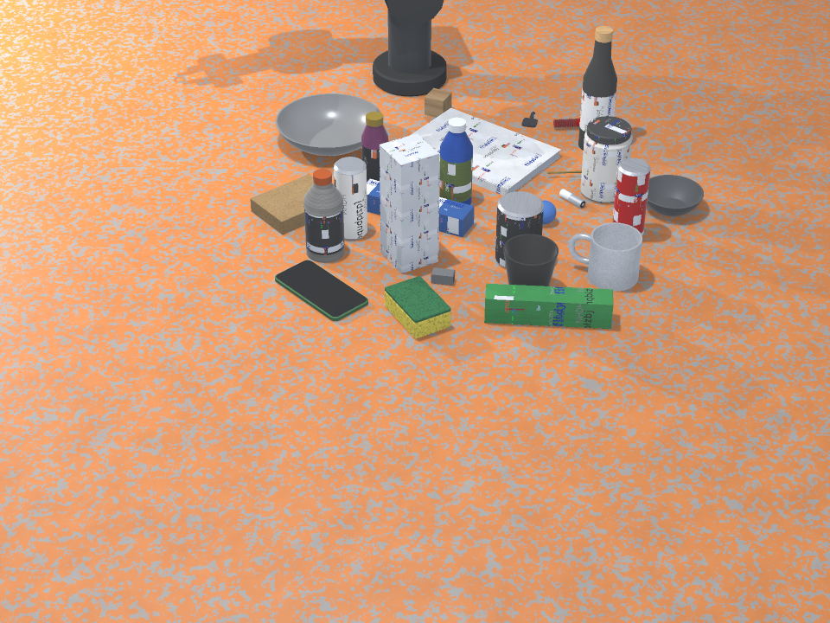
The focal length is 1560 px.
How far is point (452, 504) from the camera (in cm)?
208.9
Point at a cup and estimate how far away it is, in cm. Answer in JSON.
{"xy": [530, 260], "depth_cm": 248.0}
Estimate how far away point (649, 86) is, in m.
3.006
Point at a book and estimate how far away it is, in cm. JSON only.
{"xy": [494, 151], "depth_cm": 278.3}
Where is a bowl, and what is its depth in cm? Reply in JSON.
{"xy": [673, 195], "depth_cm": 268.6}
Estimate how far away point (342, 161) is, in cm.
253.2
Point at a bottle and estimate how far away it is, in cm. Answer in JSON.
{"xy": [456, 163], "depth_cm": 260.6}
